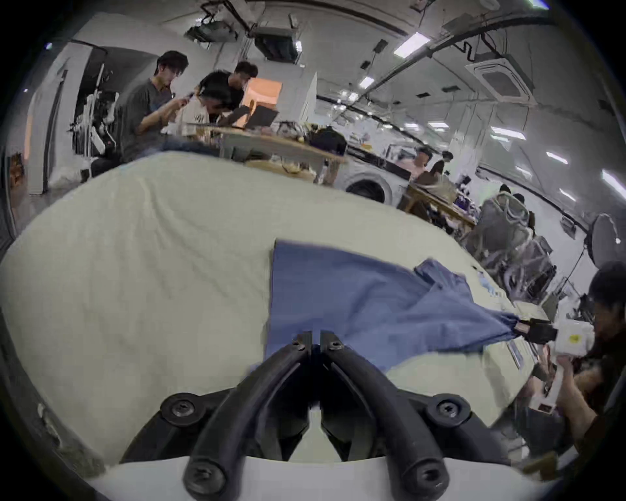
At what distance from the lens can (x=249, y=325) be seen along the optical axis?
20.9cm

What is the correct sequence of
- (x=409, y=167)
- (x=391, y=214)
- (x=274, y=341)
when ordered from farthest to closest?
(x=409, y=167) → (x=391, y=214) → (x=274, y=341)

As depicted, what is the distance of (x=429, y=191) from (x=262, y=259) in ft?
5.250

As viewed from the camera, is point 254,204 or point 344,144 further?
point 344,144

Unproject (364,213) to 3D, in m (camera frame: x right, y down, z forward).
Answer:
(0.220, -0.162, 0.770)

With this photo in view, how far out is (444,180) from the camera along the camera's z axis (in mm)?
1345

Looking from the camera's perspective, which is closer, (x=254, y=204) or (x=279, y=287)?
(x=279, y=287)

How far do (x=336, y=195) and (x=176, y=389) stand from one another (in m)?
0.915

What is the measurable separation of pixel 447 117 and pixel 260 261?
342.36 inches

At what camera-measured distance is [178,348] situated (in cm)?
14.8

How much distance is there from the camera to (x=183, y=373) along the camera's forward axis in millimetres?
129

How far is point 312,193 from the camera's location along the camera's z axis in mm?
785

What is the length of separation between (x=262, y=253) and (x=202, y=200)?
25.1 centimetres

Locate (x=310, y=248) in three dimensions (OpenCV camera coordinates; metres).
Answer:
(-0.006, -0.005, 0.375)

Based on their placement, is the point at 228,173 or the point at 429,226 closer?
the point at 228,173

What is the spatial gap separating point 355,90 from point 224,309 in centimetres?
869.8

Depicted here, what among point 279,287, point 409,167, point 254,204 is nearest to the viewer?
point 279,287

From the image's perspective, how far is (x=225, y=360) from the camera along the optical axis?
0.162 m

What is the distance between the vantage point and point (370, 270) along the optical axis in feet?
1.225

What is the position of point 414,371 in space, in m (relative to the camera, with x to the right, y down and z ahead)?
(0.150, 0.178, 0.211)

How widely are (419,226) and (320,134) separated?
0.884 metres

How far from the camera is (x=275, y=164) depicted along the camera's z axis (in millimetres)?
1629

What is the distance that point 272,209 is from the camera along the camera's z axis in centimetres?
50.1
